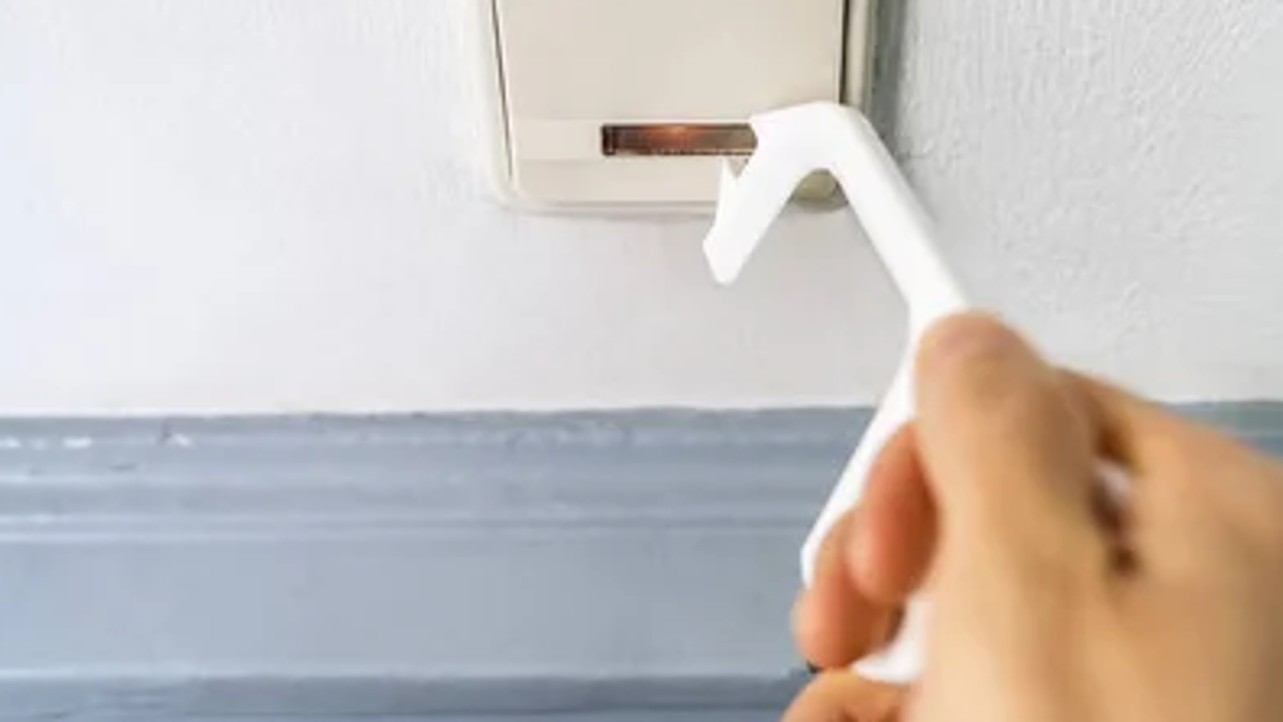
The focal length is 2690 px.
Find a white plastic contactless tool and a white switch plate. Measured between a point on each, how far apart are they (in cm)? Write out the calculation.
White plastic contactless tool: at (902, 260), depth ≈ 50.7 cm
White switch plate: at (662, 1), depth ≈ 51.8 cm
Gap in the image plane ≈ 6.8 cm
Depth gap = 51.8 - 50.7 = 1.1 cm
Straight-line distance = √(gap in the image plane² + depth gap²) = √(6.8² + 1.1²) = 6.9 cm
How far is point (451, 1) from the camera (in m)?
0.53
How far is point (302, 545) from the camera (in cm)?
60.0
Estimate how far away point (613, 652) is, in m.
0.59
